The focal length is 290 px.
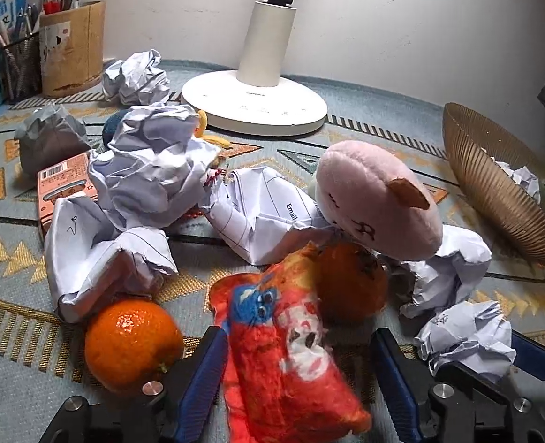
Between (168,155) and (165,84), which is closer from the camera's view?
(168,155)

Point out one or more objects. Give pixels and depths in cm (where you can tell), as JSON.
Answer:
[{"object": "pen holder", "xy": [71, 49]}, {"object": "pink plush toy", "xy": [375, 208], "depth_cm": 8.6}, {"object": "red plush snack bag", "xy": [286, 358], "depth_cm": 9.4}, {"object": "orange box", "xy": [61, 185], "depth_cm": 14.3}]

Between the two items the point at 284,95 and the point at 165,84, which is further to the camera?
the point at 284,95

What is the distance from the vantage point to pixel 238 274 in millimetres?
136

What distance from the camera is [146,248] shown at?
0.310 feet

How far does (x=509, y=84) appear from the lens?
31.9 cm

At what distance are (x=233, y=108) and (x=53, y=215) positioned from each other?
0.667 feet

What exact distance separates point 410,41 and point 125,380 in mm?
455

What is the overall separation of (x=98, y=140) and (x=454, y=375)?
300 millimetres

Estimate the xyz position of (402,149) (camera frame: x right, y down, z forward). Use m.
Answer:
(0.149, -0.088, 0.308)

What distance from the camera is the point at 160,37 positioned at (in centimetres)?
32.1

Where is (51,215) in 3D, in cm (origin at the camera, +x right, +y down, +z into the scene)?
(-12.5, -0.8, 12.8)

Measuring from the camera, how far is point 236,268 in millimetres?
152

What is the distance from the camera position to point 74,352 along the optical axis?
100 mm

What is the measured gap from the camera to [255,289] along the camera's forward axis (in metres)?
0.12

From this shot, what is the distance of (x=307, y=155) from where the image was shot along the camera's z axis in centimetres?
24.8

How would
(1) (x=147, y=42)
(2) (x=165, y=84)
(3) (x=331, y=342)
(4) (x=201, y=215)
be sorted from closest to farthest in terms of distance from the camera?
(3) (x=331, y=342)
(4) (x=201, y=215)
(2) (x=165, y=84)
(1) (x=147, y=42)

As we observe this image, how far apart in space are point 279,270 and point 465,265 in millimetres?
90
